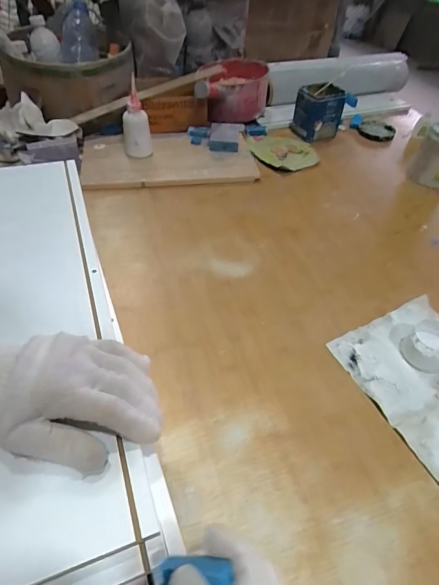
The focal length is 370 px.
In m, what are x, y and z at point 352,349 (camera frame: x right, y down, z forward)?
(0.193, 0.083, 0.531)

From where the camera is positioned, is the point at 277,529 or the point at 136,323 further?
the point at 136,323

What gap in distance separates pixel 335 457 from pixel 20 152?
886 millimetres

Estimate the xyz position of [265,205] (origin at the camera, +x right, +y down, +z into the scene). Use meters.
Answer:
(0.096, -0.183, 0.768)

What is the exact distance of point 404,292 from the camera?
0.62 meters

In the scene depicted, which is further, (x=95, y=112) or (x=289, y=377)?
(x=95, y=112)

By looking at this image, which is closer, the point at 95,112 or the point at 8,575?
the point at 8,575

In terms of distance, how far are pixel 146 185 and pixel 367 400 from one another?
0.62m

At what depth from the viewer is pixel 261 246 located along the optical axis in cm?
68.7

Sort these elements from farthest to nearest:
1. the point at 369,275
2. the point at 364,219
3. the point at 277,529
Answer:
the point at 364,219 → the point at 369,275 → the point at 277,529

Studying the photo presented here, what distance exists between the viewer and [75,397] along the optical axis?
273 millimetres

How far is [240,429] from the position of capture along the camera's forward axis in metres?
0.45

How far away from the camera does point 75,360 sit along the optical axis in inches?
11.41

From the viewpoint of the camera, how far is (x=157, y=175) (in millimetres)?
832

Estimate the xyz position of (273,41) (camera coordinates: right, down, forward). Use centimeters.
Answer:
(16.4, -76.1, 111.3)

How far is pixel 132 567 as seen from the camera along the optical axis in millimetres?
250

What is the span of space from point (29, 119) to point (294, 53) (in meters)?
0.83

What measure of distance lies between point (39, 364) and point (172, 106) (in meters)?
0.83

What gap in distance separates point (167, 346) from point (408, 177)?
0.70 meters

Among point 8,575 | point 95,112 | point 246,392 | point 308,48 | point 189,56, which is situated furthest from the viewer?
point 308,48

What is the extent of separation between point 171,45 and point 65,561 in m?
0.99

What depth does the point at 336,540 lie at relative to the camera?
0.37 m

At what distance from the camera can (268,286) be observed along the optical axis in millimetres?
621
